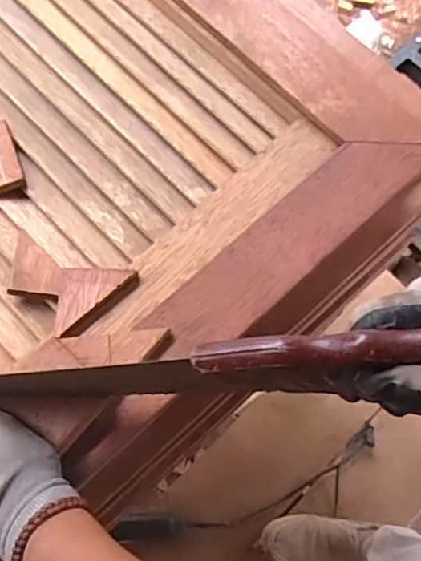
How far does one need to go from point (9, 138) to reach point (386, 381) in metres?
0.40

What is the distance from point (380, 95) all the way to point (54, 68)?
309 mm

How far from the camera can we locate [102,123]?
0.56 meters

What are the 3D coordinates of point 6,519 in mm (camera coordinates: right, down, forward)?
(-131, 155, 369)

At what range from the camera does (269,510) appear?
107.0 cm

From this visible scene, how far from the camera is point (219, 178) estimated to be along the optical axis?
0.53 meters

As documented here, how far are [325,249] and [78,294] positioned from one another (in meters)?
0.21

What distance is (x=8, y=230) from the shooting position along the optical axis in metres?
0.52

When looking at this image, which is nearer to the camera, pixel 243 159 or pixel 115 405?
pixel 115 405

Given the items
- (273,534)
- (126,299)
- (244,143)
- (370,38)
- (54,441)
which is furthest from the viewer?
(370,38)

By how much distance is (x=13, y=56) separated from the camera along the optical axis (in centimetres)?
58.5

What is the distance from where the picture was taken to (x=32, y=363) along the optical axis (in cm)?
43.2

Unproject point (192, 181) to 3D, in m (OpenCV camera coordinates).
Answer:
(-0.016, -0.089, 0.535)

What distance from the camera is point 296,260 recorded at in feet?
1.57

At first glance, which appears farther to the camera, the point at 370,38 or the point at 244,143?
the point at 370,38

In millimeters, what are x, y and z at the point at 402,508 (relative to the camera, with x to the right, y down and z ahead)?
(365, 434, 1059)

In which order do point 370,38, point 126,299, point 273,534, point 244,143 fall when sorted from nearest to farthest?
point 126,299, point 244,143, point 273,534, point 370,38

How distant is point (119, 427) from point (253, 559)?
0.78 metres

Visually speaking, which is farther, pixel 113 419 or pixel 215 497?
pixel 215 497

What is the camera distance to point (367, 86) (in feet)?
1.76

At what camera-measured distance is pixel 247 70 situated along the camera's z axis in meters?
0.56

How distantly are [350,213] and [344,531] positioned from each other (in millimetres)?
716

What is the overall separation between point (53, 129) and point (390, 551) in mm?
809
